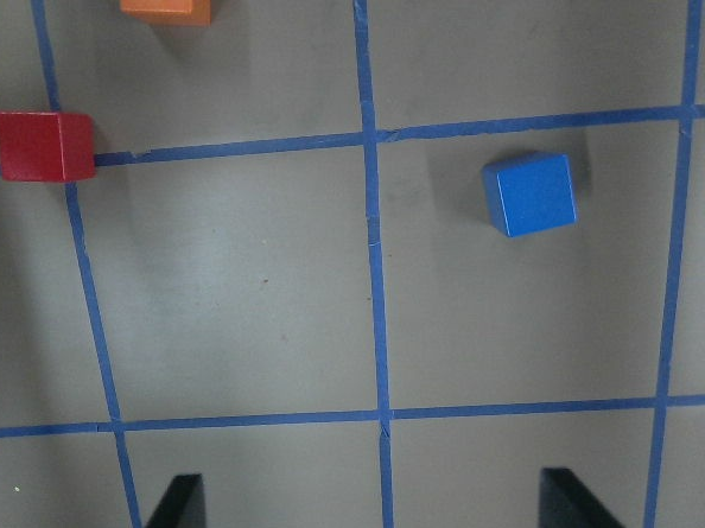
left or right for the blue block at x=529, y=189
Right

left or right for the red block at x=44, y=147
Left

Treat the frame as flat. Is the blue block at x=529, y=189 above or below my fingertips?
Above

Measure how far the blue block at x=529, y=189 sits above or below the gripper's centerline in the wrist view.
Up 10.2 centimeters

